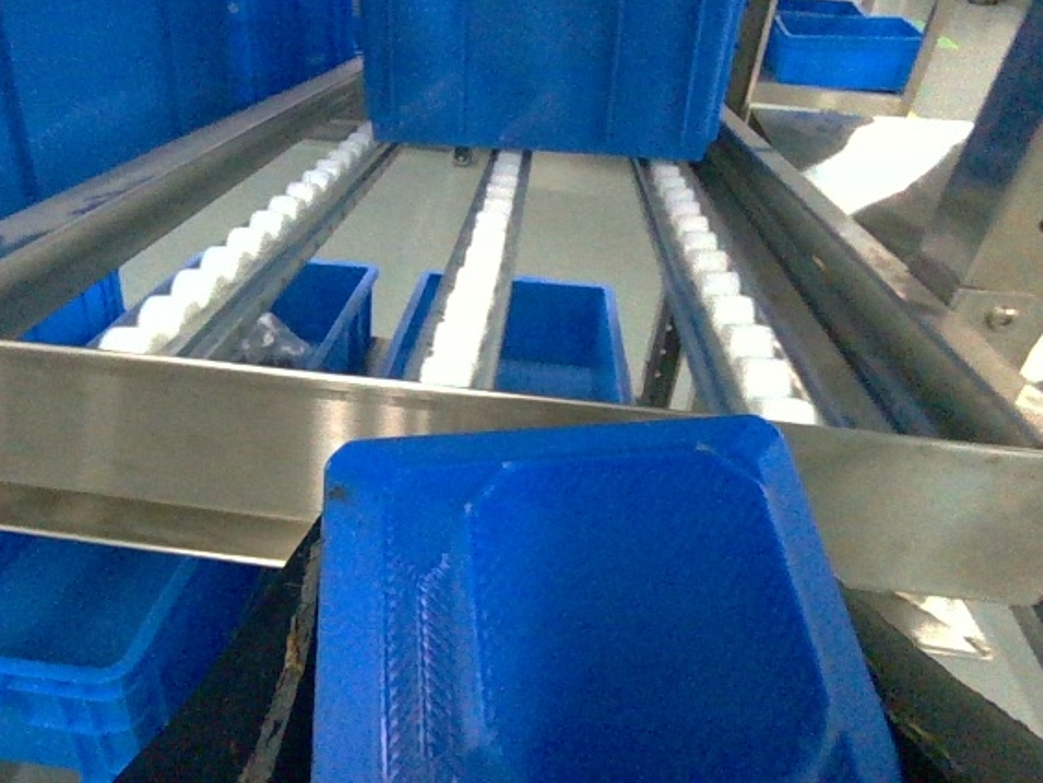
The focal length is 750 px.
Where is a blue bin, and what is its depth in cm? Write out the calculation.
Pixel: (572, 606)
Edges: (320, 600), (840, 600)
Size in pixels = 840 - 320 = 520 px
Real size: about 4.6 cm
Depth = focal length * real size / size in pixels = 750 * 4.6 / 520 = 6.6 cm
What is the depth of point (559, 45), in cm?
64.8
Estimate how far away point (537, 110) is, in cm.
68.0
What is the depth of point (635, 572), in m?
0.066
